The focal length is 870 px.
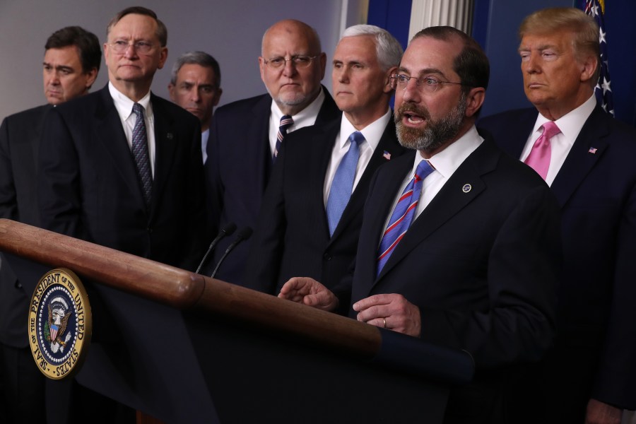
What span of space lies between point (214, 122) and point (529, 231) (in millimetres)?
2108

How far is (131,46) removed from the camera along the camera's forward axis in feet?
11.7

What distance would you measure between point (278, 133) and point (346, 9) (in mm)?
2876

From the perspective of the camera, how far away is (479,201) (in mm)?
2039

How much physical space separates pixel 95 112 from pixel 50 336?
1.99m

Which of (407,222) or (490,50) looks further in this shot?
(490,50)

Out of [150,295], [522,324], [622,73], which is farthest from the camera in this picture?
[622,73]

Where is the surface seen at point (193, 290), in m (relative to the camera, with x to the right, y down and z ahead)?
(-0.18, 0.11, 1.27)

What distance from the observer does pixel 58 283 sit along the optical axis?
5.14 feet

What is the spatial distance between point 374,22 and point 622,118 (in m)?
2.31

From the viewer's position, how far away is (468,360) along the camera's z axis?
1.65m

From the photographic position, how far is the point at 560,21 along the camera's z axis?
3.03m

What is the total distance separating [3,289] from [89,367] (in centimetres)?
216

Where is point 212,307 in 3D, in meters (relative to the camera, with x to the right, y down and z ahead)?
(-0.16, 0.14, 1.30)

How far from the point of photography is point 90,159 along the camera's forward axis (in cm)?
334

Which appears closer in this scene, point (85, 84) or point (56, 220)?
point (56, 220)

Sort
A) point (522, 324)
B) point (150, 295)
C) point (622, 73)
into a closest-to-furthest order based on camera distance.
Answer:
point (150, 295) < point (522, 324) < point (622, 73)

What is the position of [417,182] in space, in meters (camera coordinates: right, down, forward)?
(0.25, -0.07, 2.21)

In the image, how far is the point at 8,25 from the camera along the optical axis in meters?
5.33

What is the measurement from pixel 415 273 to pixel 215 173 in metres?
1.80

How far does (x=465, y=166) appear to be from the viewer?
212cm

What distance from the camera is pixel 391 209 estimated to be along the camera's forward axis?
7.39 feet
